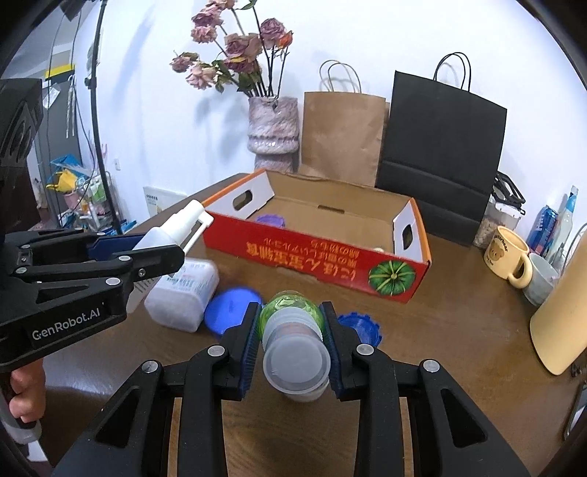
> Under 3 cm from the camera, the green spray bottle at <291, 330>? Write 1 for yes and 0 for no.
0
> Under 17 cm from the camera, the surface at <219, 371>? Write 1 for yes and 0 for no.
1
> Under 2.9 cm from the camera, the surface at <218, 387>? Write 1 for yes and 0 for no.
0
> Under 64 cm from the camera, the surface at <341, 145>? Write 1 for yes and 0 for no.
1
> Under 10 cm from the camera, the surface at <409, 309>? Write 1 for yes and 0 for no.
0
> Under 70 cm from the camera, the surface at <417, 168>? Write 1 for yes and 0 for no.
1
